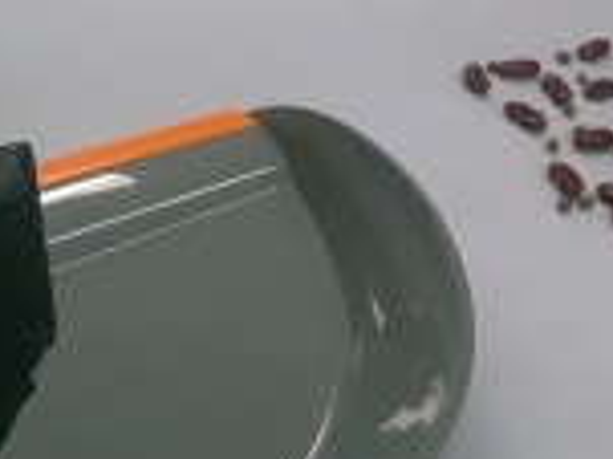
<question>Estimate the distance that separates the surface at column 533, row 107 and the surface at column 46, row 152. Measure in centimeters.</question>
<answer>16.1</answer>
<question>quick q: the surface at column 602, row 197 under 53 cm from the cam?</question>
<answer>Yes.</answer>
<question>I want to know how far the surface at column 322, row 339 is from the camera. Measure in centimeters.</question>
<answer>21.2</answer>
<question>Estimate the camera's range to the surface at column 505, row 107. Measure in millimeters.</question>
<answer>295</answer>
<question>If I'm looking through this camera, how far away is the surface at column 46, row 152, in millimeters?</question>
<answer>258</answer>
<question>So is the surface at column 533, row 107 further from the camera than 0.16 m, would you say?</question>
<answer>Yes.</answer>
